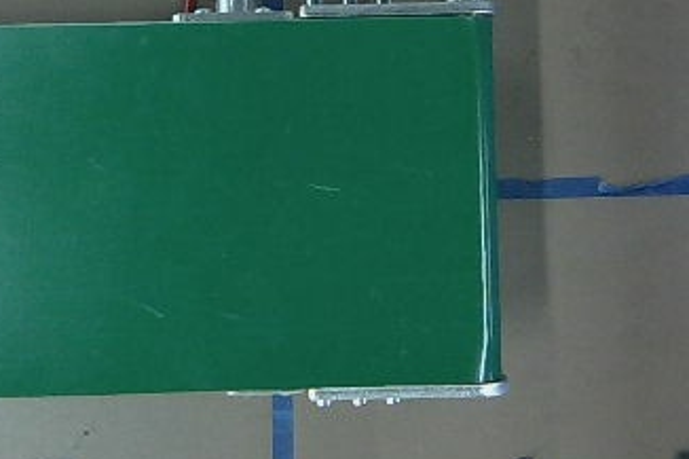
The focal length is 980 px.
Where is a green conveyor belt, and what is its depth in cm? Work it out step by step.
Pixel: (34, 225)
Opposite edges: (50, 26), (58, 394)
Size in the image = √((58 - 50)² + (394 - 26)²) = 368 px
Physical size ≈ 14.9 cm
Distance = focal length × physical size / size in the image = 980 × 14.9 / 368 = 39.7 cm
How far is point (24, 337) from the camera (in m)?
0.394
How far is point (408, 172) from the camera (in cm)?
40.0
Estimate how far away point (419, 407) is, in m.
0.466
